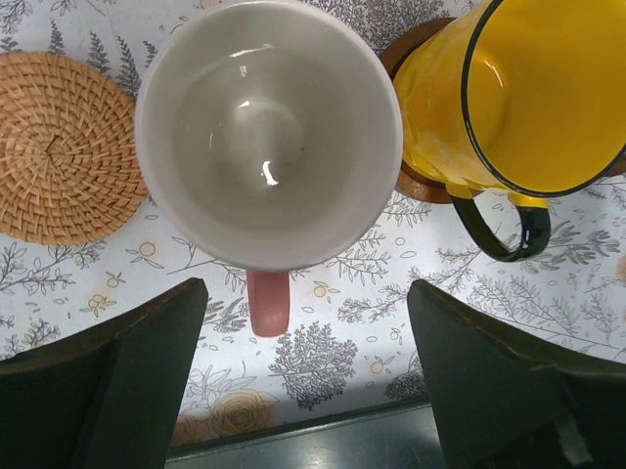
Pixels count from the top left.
Q1. Suppose the yellow cup seen at x=512, y=97 gets nudged to the right in the picture; would it end up more centred?
A1. no

Q2. If a cloth were dragged sideways across the view toward the left, which would be the final one it met, the cream-white cup seen at x=270, y=63 or the yellow cup seen at x=512, y=97?
A2. the cream-white cup

Q3. Would the cream-white cup seen at x=270, y=63 need a longer hook than the yellow cup seen at x=512, y=97 to pull it in to the camera?
A3. no

